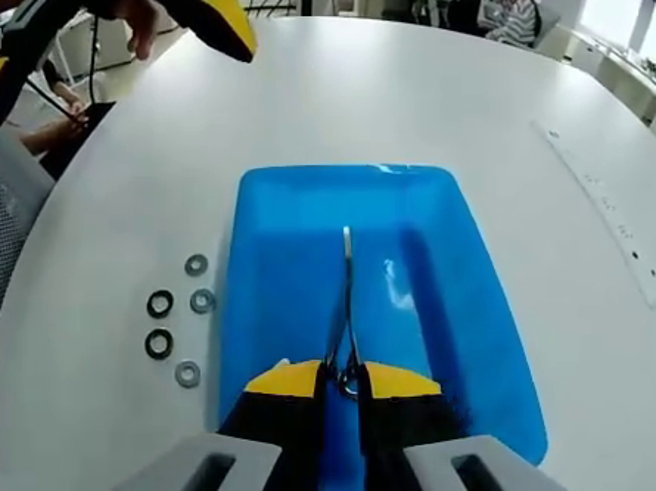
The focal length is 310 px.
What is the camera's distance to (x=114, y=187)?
229mm

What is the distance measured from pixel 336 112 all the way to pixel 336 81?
0.08 meters

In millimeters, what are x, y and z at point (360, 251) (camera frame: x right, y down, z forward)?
(21, 4, 198)

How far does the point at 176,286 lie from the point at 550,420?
24.6 cm

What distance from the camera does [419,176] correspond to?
17.7 centimetres

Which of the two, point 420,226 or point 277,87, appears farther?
point 277,87

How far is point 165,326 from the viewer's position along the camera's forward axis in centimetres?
16.4

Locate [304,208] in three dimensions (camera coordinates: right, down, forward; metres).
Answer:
(-0.014, -0.022, 0.186)

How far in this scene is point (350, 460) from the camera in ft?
0.41

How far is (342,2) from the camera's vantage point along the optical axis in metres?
2.71

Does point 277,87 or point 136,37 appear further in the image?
point 277,87

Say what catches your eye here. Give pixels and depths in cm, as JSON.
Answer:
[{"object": "blue container", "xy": [463, 305], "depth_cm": 15.3}, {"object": "tweezers", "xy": [347, 283], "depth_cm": 18.1}]

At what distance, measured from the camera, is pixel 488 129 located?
30.9cm

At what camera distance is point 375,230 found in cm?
20.4

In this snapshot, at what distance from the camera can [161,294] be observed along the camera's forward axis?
17.5 centimetres

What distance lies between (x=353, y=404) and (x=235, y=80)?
15.09 inches

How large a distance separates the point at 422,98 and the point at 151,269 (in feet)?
1.12

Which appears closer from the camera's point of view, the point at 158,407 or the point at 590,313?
the point at 158,407
